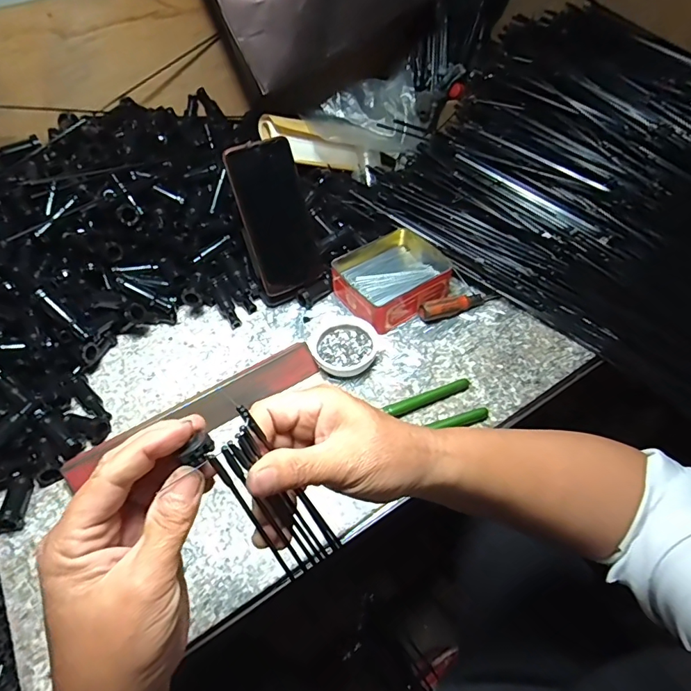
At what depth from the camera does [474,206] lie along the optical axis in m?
0.598

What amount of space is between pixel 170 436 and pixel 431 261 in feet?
1.452

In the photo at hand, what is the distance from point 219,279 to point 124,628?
45.6 cm

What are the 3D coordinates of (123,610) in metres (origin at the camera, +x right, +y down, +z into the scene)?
(-0.093, 0.111, 0.196)

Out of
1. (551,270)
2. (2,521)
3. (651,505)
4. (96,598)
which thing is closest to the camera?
(96,598)

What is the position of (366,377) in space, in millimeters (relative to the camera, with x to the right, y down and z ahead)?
(23, 36, 515)

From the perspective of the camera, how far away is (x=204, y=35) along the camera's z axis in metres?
0.644

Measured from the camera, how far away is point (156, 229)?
22.20 inches

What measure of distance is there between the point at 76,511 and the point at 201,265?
42.7 cm

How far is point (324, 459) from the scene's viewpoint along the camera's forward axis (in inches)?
10.12

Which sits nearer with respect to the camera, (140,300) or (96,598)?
(96,598)

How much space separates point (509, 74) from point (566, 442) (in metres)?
0.509

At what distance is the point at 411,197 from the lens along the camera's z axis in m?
0.624

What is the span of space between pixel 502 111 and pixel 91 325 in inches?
22.99

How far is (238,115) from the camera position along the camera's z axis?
725 mm

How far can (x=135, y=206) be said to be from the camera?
0.565 meters

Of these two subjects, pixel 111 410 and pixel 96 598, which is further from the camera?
pixel 111 410

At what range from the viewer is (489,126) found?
24.76 inches

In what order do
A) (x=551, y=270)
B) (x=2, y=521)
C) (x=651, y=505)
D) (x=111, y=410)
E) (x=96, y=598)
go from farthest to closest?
1. (x=551, y=270)
2. (x=111, y=410)
3. (x=2, y=521)
4. (x=651, y=505)
5. (x=96, y=598)

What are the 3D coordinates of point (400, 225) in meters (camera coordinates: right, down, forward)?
(0.072, -0.158, 0.617)

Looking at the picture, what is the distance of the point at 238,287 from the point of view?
58.8 centimetres

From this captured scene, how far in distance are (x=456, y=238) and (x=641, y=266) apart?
0.210 m

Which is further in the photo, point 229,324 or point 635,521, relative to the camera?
point 229,324
